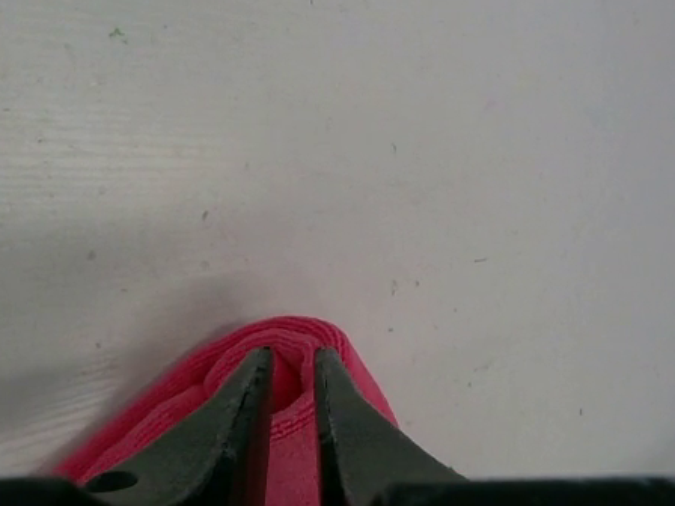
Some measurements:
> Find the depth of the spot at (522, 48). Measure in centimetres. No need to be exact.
33 centimetres
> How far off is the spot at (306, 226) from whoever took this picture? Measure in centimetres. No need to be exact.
25 centimetres
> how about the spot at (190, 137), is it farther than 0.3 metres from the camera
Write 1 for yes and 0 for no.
0
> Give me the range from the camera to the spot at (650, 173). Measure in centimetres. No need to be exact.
43 centimetres
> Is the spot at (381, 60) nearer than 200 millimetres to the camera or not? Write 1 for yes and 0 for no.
0
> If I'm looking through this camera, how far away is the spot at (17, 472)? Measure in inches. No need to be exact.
7 inches
